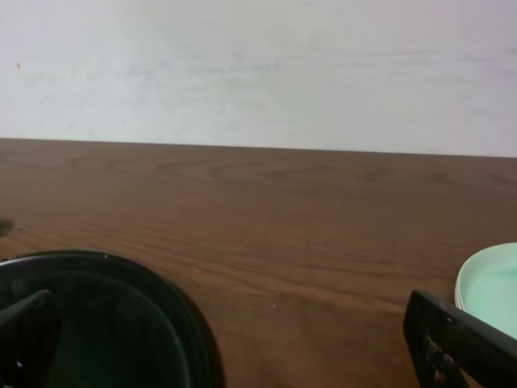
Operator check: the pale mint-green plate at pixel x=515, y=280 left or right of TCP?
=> right
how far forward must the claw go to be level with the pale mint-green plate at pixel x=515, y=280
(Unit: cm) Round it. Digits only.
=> 17
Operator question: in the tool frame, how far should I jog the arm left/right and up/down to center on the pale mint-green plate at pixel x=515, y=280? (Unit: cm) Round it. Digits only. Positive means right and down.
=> [25, 12]
